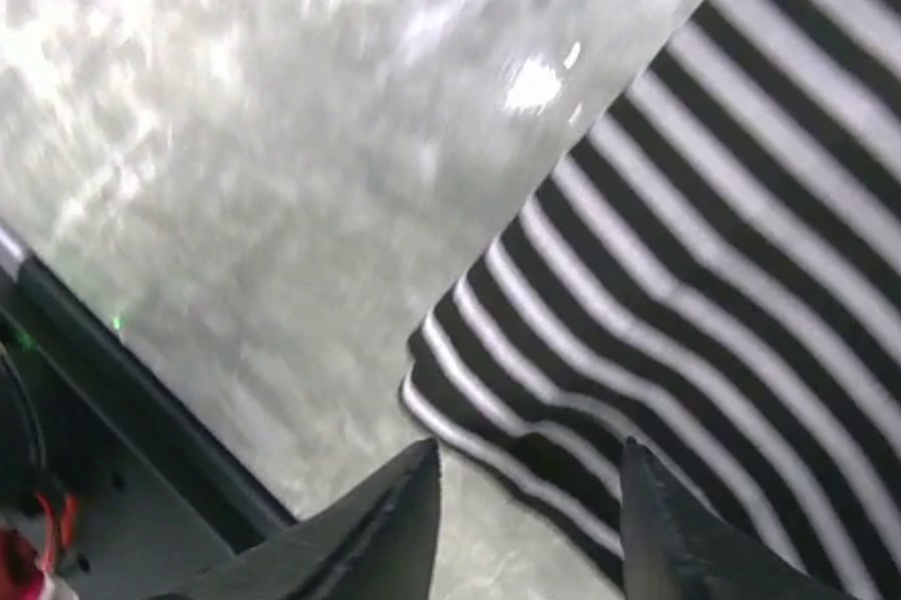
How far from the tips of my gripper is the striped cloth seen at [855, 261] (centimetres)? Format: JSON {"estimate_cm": 6.9}
